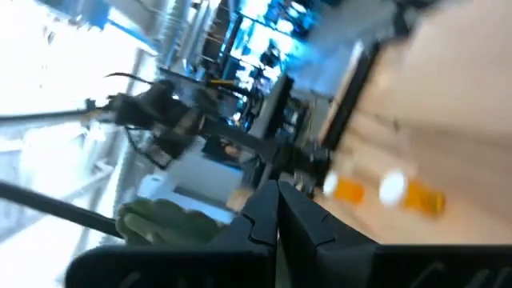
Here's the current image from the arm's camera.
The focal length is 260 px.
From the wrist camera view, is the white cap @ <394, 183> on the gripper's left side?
no

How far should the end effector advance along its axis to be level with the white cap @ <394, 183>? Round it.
roughly 20 cm

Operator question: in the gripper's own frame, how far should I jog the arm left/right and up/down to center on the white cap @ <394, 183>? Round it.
right 17 cm / down 11 cm

